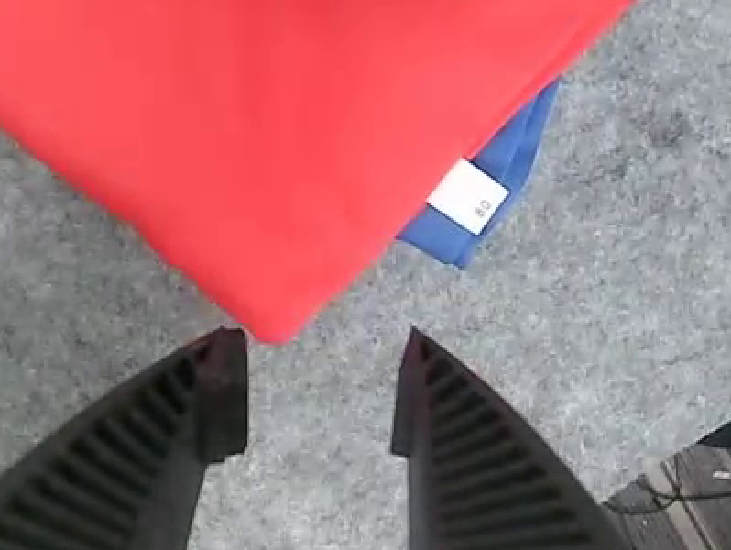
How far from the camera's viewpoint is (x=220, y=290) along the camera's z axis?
0.747ft

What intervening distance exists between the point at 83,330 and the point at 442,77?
0.134 m

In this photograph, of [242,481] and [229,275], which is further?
[242,481]

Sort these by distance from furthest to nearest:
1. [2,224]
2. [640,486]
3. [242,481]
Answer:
[640,486], [242,481], [2,224]

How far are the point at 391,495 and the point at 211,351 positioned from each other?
0.177 meters

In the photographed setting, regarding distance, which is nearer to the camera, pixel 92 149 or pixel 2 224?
pixel 92 149

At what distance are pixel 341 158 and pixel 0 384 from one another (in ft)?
0.433

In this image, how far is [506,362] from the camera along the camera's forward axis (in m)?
0.280

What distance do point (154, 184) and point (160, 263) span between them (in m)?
0.042

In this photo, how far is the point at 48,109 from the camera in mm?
208

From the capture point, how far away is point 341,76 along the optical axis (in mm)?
207

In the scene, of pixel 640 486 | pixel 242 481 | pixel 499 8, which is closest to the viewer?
pixel 499 8

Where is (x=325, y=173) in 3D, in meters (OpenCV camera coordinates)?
(-0.011, -0.027, 0.216)

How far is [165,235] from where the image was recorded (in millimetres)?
221

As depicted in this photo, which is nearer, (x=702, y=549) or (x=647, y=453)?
(x=647, y=453)

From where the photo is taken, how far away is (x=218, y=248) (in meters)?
0.221

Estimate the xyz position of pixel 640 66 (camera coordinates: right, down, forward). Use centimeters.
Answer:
(8.5, -6.4, 25.9)

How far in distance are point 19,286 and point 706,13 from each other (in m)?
0.226

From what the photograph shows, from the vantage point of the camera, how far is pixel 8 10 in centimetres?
20.0

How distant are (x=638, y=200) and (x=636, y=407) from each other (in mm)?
72

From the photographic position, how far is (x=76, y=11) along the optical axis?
20.1cm

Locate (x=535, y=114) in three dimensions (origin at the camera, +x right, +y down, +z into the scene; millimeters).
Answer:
(46, -44, 227)

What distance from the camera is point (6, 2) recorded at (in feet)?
0.655
